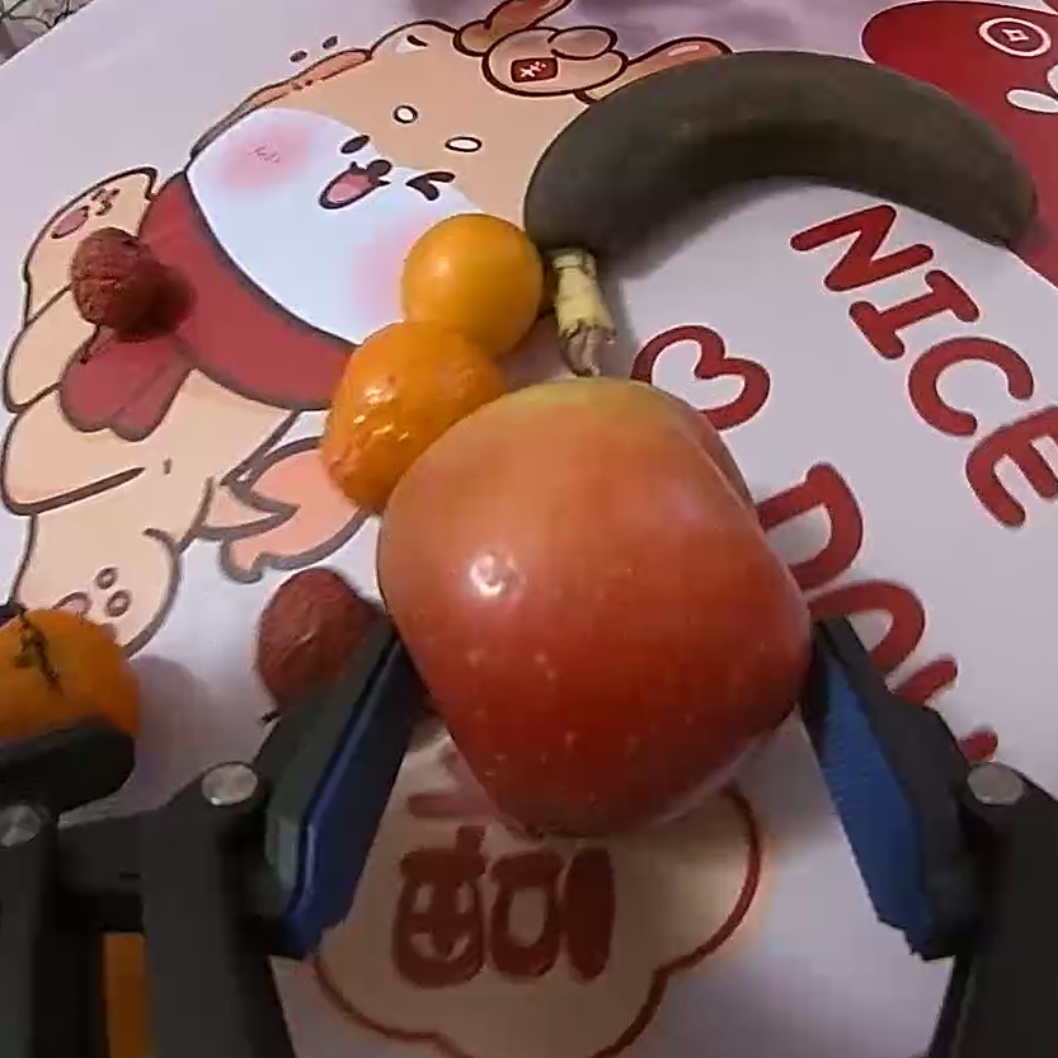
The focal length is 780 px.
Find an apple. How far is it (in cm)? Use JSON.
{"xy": [603, 621], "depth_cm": 9.0}
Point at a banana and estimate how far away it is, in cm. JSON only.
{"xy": [681, 135], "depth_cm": 18.1}
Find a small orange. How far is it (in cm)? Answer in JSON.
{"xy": [52, 667], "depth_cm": 12.2}
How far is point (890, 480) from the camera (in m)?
0.156
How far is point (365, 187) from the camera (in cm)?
22.3
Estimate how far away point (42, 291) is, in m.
0.230
